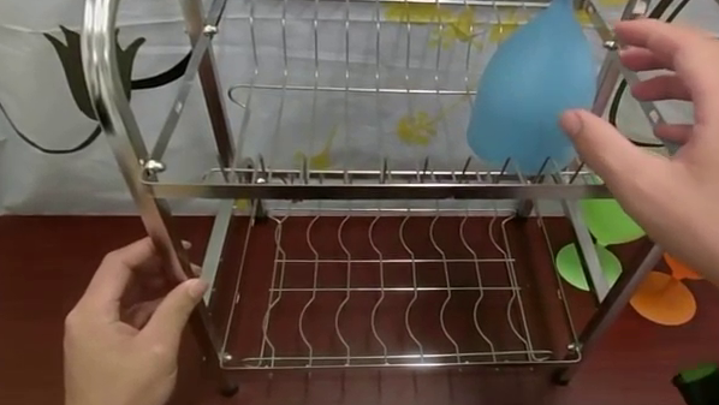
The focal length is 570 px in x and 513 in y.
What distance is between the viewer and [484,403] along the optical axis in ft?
1.72

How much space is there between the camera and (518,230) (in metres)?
0.66

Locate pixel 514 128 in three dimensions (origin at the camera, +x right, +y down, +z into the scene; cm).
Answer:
(10.1, -5.3, 36.4)

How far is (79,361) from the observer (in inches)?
13.27

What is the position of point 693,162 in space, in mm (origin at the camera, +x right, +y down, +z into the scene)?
(129, -17, 211)

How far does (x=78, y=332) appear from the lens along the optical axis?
1.126ft

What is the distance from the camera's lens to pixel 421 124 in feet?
1.88

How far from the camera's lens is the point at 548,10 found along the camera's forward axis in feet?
1.09

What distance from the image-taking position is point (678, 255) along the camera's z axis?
0.22 m

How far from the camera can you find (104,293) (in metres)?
0.35

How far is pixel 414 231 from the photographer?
62.9cm
